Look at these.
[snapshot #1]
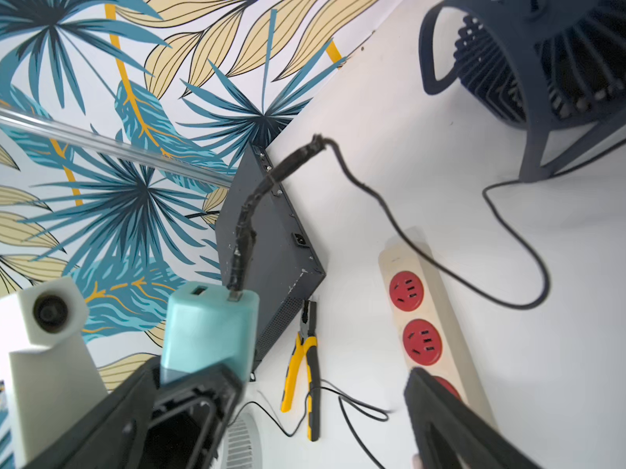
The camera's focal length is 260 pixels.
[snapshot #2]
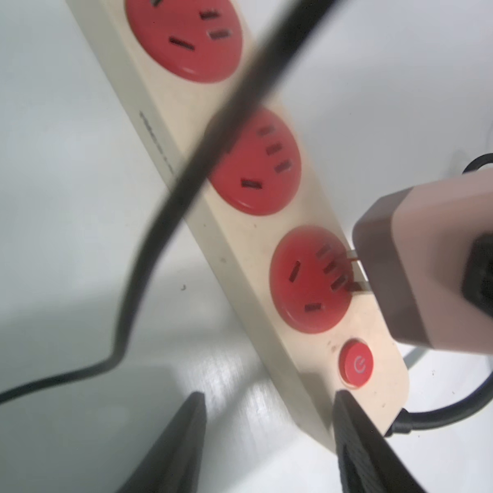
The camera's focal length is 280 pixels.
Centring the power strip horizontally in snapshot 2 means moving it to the right.
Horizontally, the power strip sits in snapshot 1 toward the right.
